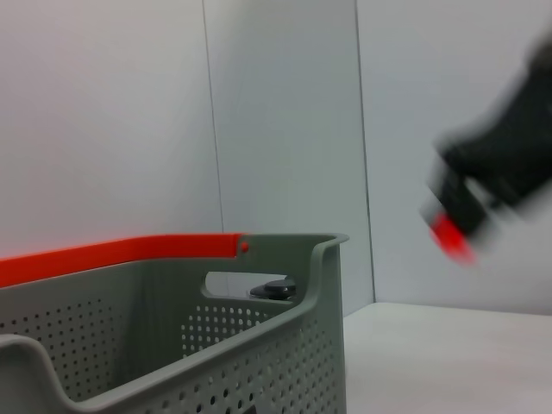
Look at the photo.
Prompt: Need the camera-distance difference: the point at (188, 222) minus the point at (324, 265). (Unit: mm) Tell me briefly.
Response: Just about 237 millimeters.

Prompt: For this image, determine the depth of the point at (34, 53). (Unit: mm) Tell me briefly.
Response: Approximately 469 millimeters.

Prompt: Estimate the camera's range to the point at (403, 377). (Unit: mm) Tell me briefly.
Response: Depth: 612 millimeters.

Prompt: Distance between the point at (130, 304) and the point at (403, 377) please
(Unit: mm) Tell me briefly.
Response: Approximately 321 millimeters.

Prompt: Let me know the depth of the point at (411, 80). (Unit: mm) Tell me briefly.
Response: The camera is 872 millimeters from the point at (411, 80).

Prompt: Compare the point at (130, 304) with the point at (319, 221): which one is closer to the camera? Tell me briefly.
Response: Going with the point at (130, 304).

